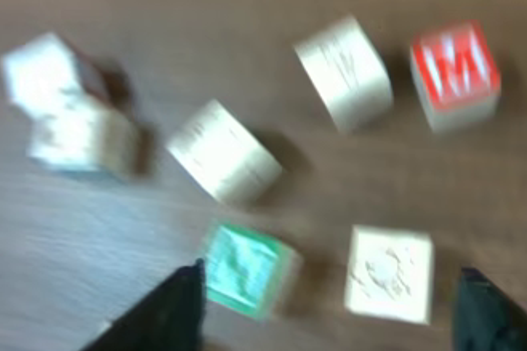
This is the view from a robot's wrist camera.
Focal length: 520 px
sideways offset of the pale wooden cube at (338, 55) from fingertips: 0.004 m to the right
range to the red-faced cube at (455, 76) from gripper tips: 0.149 m
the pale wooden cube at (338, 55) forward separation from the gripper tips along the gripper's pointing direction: 0.153 m
